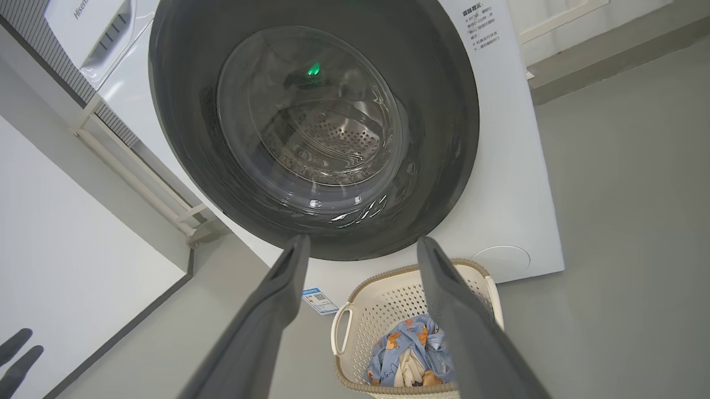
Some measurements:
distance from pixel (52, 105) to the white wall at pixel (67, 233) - 0.645 m
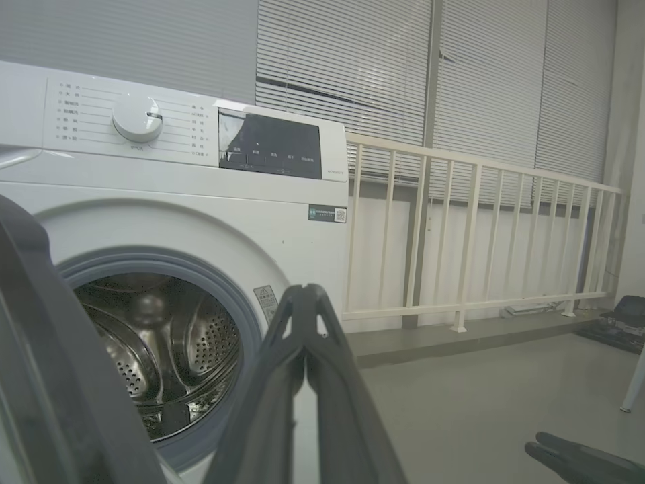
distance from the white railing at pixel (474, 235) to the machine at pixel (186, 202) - 1.445 m
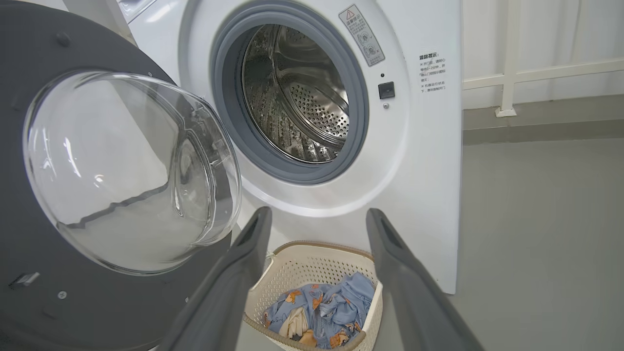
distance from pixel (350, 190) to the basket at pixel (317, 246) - 0.190 m
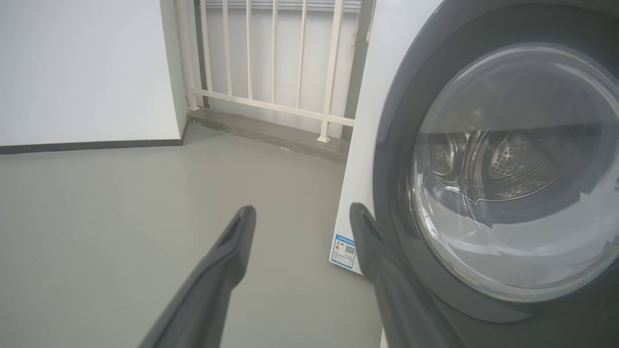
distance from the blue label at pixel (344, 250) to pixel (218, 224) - 0.456 m
